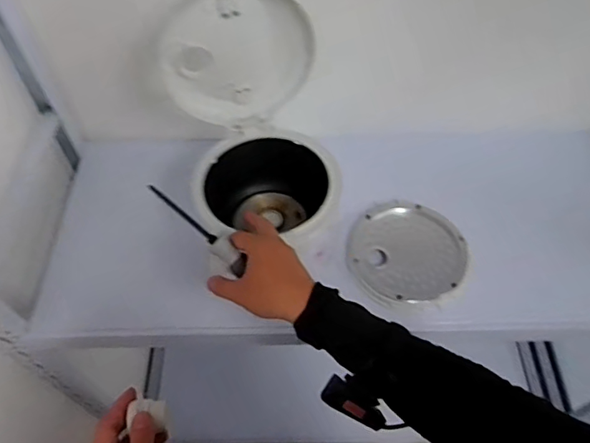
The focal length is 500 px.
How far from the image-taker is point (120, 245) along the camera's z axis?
1.114 meters

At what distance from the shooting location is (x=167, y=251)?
1137 millimetres

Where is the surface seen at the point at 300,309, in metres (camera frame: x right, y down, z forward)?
(0.006, 0.095, 0.544)

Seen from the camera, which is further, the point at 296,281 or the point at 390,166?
the point at 390,166

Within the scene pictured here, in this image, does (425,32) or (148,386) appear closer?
(425,32)

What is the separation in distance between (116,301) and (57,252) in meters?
0.166

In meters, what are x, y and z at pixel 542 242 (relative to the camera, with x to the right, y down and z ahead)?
(0.567, 0.048, 1.151)

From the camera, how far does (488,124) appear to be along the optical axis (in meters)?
1.117

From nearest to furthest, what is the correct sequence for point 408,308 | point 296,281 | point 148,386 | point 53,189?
point 296,281
point 408,308
point 53,189
point 148,386

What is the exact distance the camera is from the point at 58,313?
109.5 cm

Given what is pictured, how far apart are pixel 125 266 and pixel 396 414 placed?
2.535 ft

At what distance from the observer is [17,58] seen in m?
0.820

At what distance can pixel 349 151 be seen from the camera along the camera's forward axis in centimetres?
131.1

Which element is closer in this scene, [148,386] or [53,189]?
[53,189]

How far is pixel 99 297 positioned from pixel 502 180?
0.958 m

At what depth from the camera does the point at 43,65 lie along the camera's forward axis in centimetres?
85.8

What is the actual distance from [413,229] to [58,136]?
70.4 centimetres

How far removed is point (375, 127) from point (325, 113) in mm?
131

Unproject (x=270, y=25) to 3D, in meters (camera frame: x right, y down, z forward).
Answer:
(-0.033, -0.264, 0.678)

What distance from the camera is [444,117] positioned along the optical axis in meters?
1.168

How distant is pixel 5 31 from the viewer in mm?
779

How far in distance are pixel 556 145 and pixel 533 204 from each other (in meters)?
0.153

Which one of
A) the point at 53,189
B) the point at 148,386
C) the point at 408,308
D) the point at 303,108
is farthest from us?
the point at 148,386
